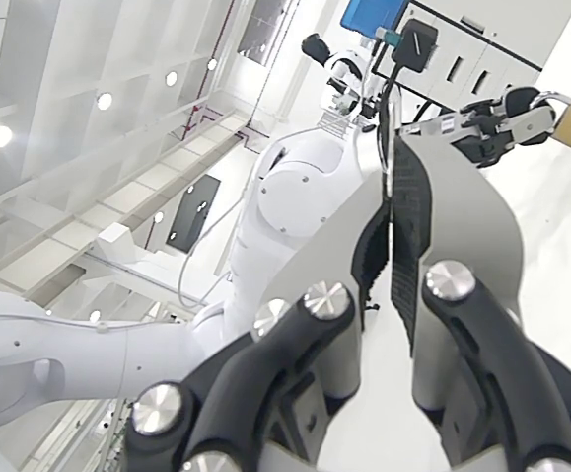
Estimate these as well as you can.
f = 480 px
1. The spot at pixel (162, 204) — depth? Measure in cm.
About 558.0 centimeters.
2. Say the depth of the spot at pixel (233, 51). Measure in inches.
Roughly 227.5 inches from the viewpoint.
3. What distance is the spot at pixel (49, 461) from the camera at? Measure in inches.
About 175.9 inches from the camera.
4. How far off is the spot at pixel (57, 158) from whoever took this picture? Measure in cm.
Depth: 460.8 centimeters.
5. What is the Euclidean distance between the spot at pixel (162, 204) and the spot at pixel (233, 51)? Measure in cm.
It comes to 204.0 centimeters.
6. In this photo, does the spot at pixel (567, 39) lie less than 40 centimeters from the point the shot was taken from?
No.
